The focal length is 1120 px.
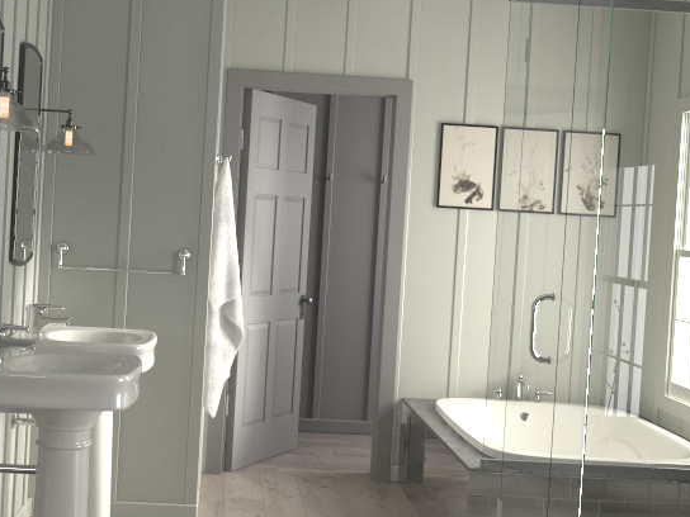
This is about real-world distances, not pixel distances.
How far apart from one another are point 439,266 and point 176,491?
1.98 meters

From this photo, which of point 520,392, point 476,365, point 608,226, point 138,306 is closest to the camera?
point 608,226

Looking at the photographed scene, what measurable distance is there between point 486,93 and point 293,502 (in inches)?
95.4

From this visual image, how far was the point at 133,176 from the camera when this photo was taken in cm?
497

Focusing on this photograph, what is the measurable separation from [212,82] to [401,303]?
180 centimetres

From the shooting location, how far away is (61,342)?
13.7ft

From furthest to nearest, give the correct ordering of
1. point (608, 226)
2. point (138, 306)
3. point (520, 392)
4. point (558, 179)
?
point (138, 306), point (520, 392), point (558, 179), point (608, 226)

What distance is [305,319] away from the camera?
7.42 metres

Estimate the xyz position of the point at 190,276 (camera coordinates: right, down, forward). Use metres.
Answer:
(-0.69, 0.08, 5.02)

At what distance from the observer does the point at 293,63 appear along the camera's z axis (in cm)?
604

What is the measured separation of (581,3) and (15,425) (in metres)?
2.76

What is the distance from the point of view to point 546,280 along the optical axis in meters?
3.78

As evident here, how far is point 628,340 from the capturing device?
3.32 metres

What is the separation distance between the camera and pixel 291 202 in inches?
259

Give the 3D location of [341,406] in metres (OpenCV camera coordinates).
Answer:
(-0.03, 0.98, 7.47)

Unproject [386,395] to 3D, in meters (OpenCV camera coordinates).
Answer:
(0.22, 0.75, 6.15)

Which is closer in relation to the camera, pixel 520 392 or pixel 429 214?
pixel 520 392

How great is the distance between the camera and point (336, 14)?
6.06 metres

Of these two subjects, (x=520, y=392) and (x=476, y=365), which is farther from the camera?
(x=476, y=365)

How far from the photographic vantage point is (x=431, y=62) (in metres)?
6.12

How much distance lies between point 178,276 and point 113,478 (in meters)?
0.95

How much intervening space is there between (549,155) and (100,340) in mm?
2029

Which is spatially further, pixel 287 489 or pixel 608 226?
pixel 287 489
